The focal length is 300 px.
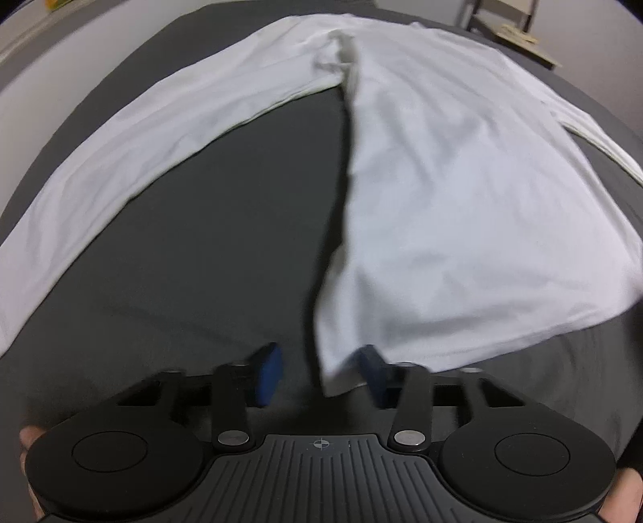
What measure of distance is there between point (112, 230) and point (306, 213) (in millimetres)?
142

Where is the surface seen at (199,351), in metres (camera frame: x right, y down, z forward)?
(-0.064, 0.037, 0.147)

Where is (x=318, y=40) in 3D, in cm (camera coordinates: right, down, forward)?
(-0.3, -31.9, 30.9)

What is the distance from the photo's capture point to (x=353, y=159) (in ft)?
0.675

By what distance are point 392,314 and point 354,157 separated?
12.2 centimetres

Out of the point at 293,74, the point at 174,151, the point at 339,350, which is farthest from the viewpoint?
the point at 293,74

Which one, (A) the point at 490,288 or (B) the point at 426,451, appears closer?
(B) the point at 426,451

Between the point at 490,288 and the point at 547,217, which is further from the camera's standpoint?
the point at 547,217

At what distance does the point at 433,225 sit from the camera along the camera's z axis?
0.187m

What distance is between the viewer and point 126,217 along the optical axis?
183mm

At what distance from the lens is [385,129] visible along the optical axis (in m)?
0.229

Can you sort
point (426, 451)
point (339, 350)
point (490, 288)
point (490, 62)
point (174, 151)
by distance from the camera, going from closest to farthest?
point (426, 451)
point (339, 350)
point (490, 288)
point (174, 151)
point (490, 62)

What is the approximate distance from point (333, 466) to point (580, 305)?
24.1 centimetres

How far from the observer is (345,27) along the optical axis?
1.119 feet

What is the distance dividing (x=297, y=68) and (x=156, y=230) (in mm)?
231

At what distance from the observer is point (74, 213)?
179mm

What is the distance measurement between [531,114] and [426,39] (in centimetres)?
22.8

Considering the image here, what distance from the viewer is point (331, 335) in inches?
5.58

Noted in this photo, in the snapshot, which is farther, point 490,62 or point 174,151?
point 490,62

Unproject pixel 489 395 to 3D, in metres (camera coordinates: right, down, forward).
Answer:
(0.055, 0.037, 0.082)

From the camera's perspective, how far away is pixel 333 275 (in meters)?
0.156

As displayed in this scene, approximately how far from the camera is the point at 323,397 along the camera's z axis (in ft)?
0.482

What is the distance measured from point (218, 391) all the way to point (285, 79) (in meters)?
0.298
